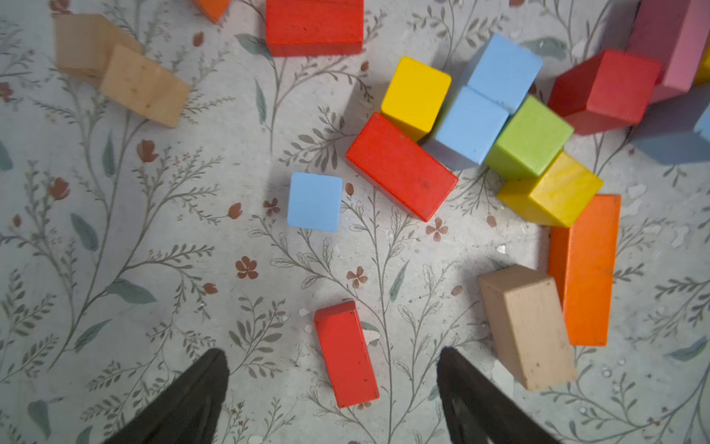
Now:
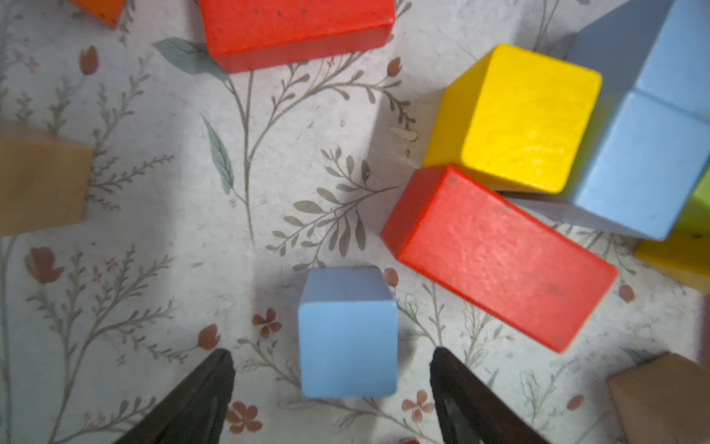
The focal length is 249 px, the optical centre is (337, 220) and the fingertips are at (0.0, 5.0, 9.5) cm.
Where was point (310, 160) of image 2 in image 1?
[311, 111]
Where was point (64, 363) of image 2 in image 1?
[145, 214]
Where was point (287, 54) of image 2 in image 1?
[306, 50]
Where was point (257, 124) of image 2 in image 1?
[284, 87]
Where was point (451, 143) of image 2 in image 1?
[380, 104]
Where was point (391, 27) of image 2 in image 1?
[362, 43]
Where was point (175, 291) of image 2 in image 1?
[220, 178]
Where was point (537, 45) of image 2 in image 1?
[445, 65]
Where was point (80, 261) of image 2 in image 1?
[168, 152]
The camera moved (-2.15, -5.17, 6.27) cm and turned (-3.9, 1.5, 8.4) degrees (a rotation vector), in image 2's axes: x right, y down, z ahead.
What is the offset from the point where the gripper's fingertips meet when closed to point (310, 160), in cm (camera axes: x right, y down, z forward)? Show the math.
Same point in image 1: (311, 111)
Lens distortion: small, but non-square pixels can throw off triangulation
Depth ≈ 9.2 cm
Right of the camera = (x - centre x) · depth / focal length = (310 - 337) · 9.2 / 249 = -1.0 cm
Down from the camera = (y - centre y) · depth / focal length = (160 - 220) · 9.2 / 249 = -2.2 cm
Offset = (right, down, depth) - fingertips = (-1.0, -2.2, 9.2) - (0.0, 5.0, 9.5) = (-1.0, -7.2, -0.3) cm
Would the fingertips close on that exact spot? no
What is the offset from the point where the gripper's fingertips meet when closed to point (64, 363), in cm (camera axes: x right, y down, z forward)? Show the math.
Same point in image 1: (145, 214)
Lens distortion: small
Corrected for the turn = (145, 214) rotated by (3.9, -1.5, -8.4) degrees = (134, 226)
Shift in y = 226 - 363 = -137 px
Pixels from centre = 226 - 220 = 6 px
Depth = (focal length · move down - pixels from centre · move ahead) / shift = (249 · (-5.17) - 6 · 6.27) / (-137) = (-1287.33 - 37.62) / (-137) = -1324.95 / (-137) = 9.7 cm
Right of the camera ≈ -10.7 cm
Down from the camera ≈ 5.3 cm
Offset = (right, down, depth) - fingertips = (-10.7, 5.3, 9.7) - (0.0, 5.0, 9.5) = (-10.7, 0.3, 0.2) cm
Would the fingertips close on that exact spot? no
